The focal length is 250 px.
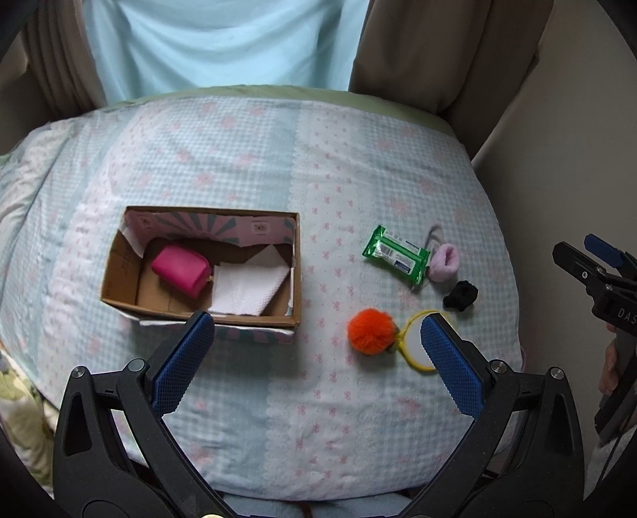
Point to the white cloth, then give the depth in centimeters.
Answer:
(249, 288), 38.3 centimeters

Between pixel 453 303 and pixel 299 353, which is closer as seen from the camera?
pixel 299 353

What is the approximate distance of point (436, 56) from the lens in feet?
1.693

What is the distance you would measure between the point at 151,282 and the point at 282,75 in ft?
3.017

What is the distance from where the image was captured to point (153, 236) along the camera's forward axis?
0.398 metres

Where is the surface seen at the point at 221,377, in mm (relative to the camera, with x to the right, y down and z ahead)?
(-154, 208, 325)

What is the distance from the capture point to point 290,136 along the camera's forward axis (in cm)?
56.8

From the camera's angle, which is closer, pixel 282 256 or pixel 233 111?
pixel 282 256

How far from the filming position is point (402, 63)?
0.582 metres

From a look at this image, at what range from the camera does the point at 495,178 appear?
69.2 cm

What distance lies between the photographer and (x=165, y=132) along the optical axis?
0.544 meters

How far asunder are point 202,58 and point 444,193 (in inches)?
40.71

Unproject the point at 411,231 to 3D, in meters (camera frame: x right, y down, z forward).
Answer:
(0.190, -0.029, 0.481)

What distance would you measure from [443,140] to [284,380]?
2.500 feet

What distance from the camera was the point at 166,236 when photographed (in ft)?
1.305

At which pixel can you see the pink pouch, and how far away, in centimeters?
[181, 270], 35.2 centimeters

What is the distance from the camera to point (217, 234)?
397 mm

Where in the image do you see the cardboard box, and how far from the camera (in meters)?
(296, 274), 0.327 meters

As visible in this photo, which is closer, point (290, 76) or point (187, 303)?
point (187, 303)

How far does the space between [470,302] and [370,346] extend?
22.0 cm
